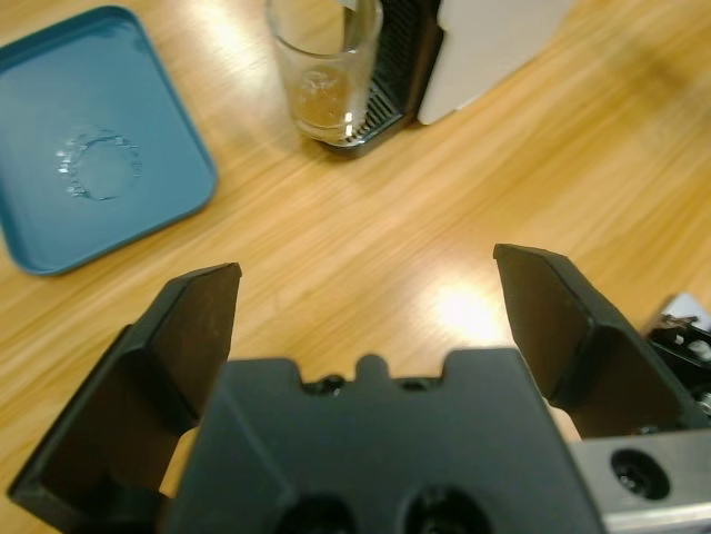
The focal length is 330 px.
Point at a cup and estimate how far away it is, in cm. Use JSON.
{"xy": [317, 71], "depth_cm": 20.7}
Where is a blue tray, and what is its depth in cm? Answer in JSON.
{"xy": [104, 160], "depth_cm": 27.7}
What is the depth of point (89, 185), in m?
0.272
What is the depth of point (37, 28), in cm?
30.0
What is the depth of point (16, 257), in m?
0.247
